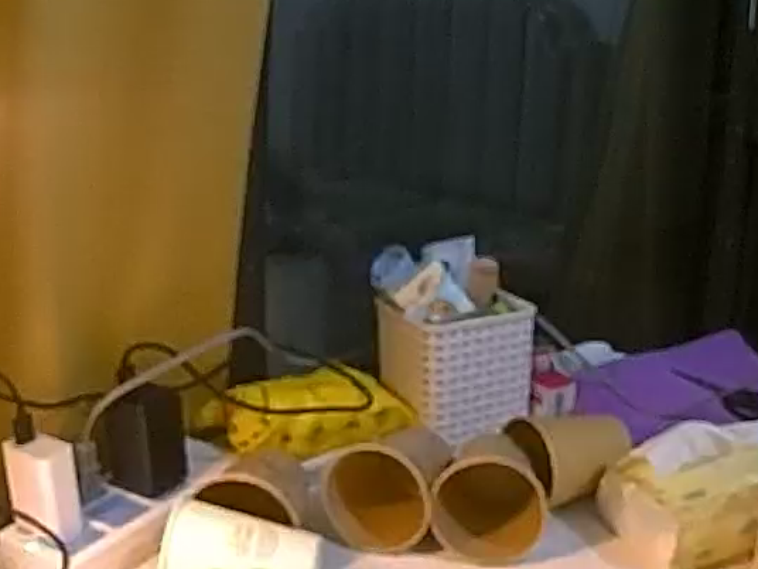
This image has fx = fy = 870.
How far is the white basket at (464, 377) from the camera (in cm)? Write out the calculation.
True span ≈ 11.8 cm
Opposite edges: (380, 373), (530, 366)
Apparent span = √((530 - 380)² + (373 - 366)²) = 150 px
Depth = focal length × true span / apparent span = 870 × 11.8 / 150 = 68.4 cm
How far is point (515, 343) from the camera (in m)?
0.675
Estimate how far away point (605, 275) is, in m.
1.358
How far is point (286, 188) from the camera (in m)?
0.730
